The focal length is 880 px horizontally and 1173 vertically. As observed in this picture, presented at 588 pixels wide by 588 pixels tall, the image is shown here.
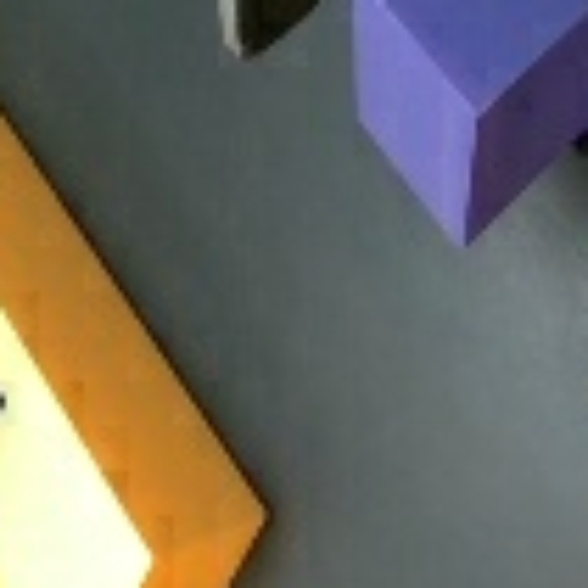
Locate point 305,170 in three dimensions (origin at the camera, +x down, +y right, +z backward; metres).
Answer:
(-0.027, 0.004, -0.260)

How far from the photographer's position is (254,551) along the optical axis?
0.272 m

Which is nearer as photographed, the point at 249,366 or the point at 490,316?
the point at 490,316

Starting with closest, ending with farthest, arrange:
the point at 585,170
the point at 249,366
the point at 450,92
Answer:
the point at 450,92, the point at 585,170, the point at 249,366

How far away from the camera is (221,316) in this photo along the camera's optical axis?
0.912 feet

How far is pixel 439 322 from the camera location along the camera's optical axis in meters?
0.237

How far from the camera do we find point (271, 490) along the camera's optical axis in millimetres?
268

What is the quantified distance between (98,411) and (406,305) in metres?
0.088

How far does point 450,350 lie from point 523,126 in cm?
9.7

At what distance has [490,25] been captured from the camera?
13.7 centimetres

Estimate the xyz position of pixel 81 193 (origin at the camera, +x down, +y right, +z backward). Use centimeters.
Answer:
(-2.6, -7.2, -31.0)

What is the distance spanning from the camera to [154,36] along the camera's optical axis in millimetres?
292

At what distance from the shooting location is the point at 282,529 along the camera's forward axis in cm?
26.6

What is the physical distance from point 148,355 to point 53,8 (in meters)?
0.103

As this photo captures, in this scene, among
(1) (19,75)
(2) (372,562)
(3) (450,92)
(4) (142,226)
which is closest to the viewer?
(3) (450,92)

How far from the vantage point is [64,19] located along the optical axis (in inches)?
12.37

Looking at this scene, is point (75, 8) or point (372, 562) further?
point (75, 8)

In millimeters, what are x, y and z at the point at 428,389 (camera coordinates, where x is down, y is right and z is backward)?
(20, 37, -239)

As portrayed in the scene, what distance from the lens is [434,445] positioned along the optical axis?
0.781ft

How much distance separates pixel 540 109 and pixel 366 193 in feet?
0.351

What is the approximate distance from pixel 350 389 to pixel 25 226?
0.113 meters

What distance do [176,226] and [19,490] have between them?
0.079 m

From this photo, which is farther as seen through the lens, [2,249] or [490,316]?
[2,249]
